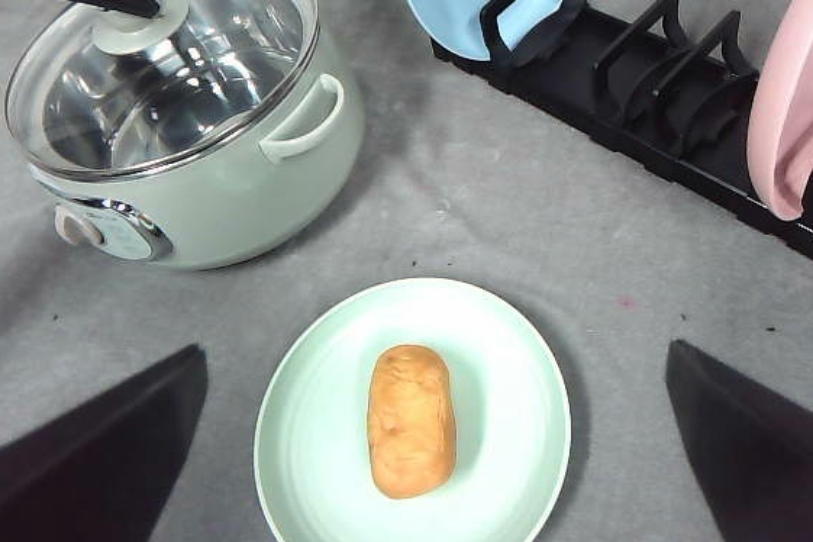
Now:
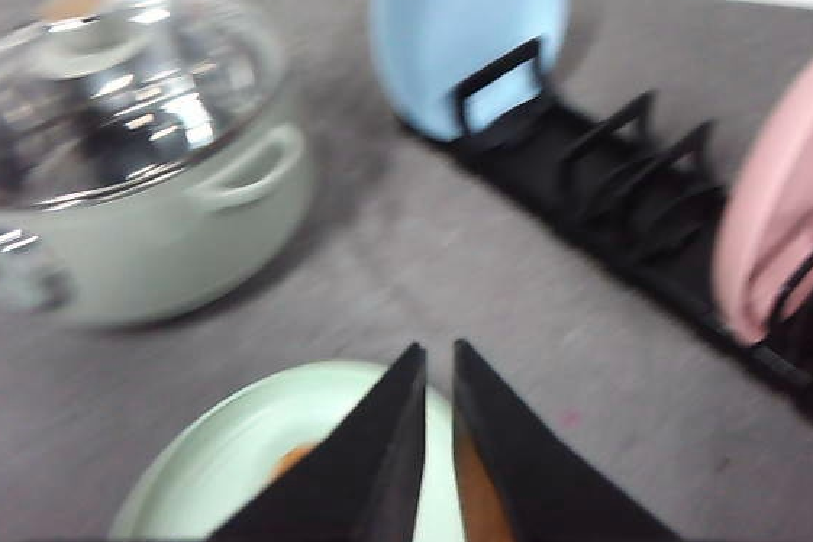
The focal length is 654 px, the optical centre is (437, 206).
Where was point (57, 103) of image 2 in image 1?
[115, 75]
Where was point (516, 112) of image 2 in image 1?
[546, 23]
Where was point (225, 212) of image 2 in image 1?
[291, 158]
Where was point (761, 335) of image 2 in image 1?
[801, 211]
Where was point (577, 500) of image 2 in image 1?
on the gripper
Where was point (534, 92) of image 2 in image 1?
[561, 0]
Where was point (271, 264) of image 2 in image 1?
[335, 199]
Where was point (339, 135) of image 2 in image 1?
[378, 69]
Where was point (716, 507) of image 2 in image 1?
[766, 368]
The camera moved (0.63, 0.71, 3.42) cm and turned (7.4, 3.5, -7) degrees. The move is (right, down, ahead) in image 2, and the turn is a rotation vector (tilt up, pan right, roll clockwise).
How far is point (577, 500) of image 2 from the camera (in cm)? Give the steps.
Match in image 1: it moves with the camera, so can't triangulate
Estimated depth ≈ 7.3 cm
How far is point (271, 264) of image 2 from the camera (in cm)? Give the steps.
Match in image 1: (335, 199)
Lens distortion: small
Corrected for the turn = (335, 199) rotated by (-7.4, -3.5, 7) degrees = (289, 269)
Disparity in x = 289 − 271 = 18 px
Pixels from centre = 289 − 437 = -148 px
Depth = (focal length × move right − pixels from centre × move ahead) / disparity = (654 × 0.63 − (-148) × 3.42) / 18 = (412.02 − (-506.16)) / 18 = 918.18 / 18 = 51.0 cm
